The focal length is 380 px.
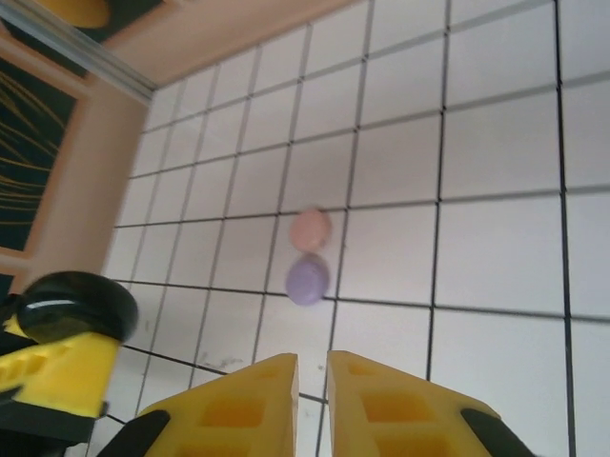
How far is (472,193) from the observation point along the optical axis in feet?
1.127

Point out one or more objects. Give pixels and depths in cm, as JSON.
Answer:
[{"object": "pink case", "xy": [310, 228], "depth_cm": 41.6}, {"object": "lilac case", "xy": [307, 278], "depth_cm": 39.6}]

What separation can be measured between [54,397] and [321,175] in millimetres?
349

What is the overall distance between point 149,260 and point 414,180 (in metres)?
0.444

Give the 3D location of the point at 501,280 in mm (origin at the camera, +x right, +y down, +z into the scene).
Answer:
(163, 40, 309)

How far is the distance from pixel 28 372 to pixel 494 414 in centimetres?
18.8

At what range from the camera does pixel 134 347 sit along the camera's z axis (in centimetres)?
56.9

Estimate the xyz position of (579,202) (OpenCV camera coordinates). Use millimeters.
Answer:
(216, -24, 293)

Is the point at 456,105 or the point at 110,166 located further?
the point at 110,166

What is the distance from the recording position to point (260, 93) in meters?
0.573

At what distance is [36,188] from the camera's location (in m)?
0.667

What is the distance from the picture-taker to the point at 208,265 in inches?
20.70

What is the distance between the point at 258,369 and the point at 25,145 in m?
0.775

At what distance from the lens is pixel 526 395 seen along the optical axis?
276 millimetres

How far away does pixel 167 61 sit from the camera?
2.446ft

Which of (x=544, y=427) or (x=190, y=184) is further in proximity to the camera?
(x=190, y=184)

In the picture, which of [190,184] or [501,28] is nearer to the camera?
[501,28]

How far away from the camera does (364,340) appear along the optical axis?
362 mm
